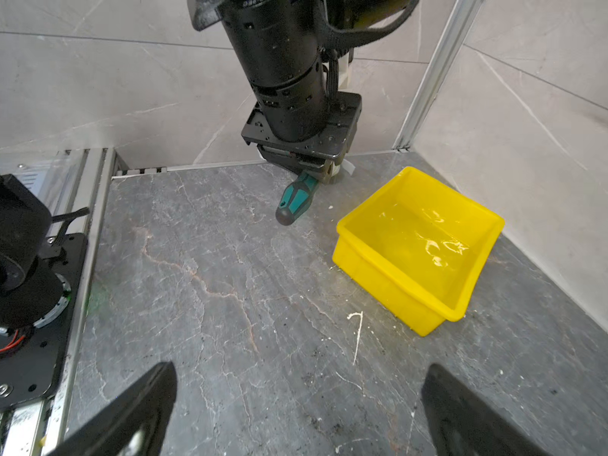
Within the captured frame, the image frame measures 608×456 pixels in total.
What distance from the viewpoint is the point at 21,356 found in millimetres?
264

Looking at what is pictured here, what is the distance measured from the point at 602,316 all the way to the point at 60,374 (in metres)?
0.76

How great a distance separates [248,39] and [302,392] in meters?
0.31

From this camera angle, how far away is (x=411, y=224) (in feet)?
1.57

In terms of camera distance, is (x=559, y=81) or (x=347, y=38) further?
(x=559, y=81)

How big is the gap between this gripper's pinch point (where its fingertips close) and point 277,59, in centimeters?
16.1

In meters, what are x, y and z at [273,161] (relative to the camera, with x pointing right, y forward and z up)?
(-0.031, 0.250, 0.061)

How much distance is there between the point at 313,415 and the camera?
0.27m

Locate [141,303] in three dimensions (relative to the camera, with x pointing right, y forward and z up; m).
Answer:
(-0.206, 0.325, -0.089)

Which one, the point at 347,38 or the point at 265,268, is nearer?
the point at 347,38

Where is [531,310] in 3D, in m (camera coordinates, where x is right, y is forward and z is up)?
(0.354, 0.397, -0.120)

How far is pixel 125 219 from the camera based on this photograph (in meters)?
0.41

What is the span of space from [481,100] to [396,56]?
20.2 centimetres

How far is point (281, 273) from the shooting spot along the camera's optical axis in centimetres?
37.9

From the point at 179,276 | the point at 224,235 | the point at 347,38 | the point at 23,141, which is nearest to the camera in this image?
the point at 347,38

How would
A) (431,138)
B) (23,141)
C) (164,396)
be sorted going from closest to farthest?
(164,396), (23,141), (431,138)

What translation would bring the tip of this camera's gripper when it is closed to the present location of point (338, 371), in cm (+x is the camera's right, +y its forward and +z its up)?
(4.2, 20.8, -10.9)

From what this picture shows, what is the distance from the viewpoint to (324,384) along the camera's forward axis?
11.51 inches

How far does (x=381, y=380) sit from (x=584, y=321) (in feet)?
1.18

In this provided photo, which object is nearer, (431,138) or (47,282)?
(47,282)

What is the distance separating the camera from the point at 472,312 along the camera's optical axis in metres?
0.38

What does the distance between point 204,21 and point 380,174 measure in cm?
49.5

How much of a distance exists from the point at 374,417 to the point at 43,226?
0.38 m

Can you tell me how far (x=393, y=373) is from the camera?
31.1 centimetres

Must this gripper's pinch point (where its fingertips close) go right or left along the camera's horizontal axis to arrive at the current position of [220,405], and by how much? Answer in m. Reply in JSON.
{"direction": "left", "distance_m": 0.086}

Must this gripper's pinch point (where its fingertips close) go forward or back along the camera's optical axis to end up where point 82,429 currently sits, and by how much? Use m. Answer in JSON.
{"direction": "back", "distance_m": 0.033}

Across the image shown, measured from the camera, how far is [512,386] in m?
0.32
